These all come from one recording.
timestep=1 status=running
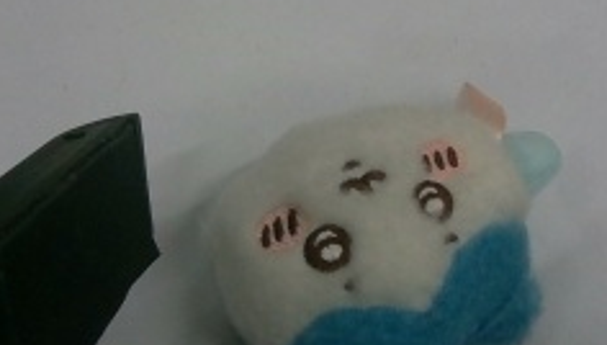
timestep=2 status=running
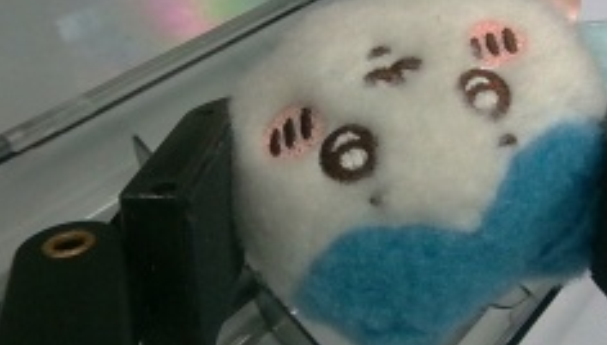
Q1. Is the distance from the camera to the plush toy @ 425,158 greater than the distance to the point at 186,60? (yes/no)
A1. No

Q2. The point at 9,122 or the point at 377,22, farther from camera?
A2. point at 9,122

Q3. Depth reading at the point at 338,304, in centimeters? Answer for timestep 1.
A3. 9.7

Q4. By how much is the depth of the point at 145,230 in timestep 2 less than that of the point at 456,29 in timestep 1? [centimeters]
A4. 8.9

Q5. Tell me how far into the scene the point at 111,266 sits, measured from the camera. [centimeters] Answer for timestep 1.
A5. 8.7

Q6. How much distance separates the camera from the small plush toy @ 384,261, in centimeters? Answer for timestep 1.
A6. 9.8

